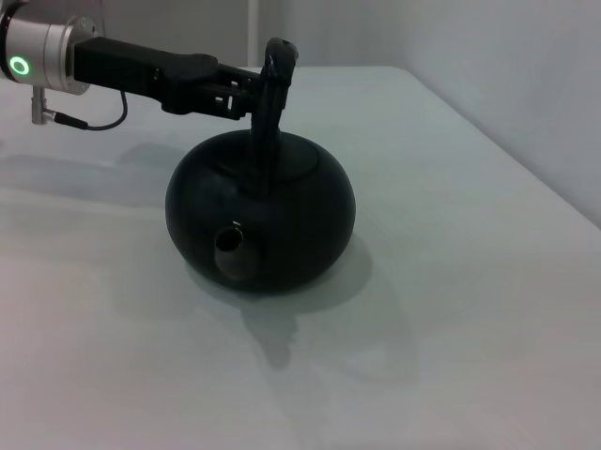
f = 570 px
Operator: For this image, is the spot at (53, 302) less than 50 cm away from the camera?
Options: No | Yes
Robot: Yes
Operator: Of the spot at (452, 111) and the spot at (88, 379), which lies nearer to the camera?
Options: the spot at (452, 111) | the spot at (88, 379)
Robot: the spot at (88, 379)
Operator: Distance from camera to the spot at (385, 430): does it exceed 70 cm?
Options: Yes | No
Robot: No
Operator: Is the spot at (129, 217) nearer than 20 cm to the camera or not?
Options: Yes | No
Robot: No
Operator: Could you estimate how far the spot at (261, 273) is from the camera?
Options: 32.8 cm | 15.9 cm | 7.7 cm | 3.7 cm
Robot: 32.8 cm
Operator: How much distance lies between the spot at (53, 302) and the spot at (261, 273), point to point?
Options: 6.1 cm | 58.5 cm | 27.5 cm | 13.0 cm
Robot: 13.0 cm
Operator: Tell me the distance from the viewpoint to the spot at (453, 108).
Options: 248.9 cm | 126.8 cm | 64.6 cm | 488.5 cm
Robot: 64.6 cm
